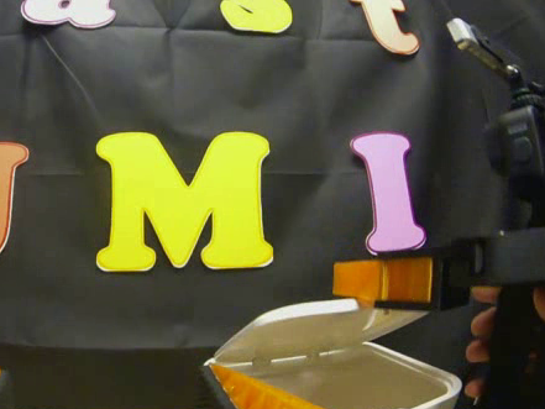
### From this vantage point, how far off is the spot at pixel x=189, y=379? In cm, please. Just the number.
65.3

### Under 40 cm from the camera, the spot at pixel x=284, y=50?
No.

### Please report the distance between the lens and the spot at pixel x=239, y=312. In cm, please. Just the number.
70.9

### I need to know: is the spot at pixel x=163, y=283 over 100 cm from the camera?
No.

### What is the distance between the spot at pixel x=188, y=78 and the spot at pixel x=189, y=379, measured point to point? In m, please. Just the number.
0.667

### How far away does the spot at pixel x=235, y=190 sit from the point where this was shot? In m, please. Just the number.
0.746

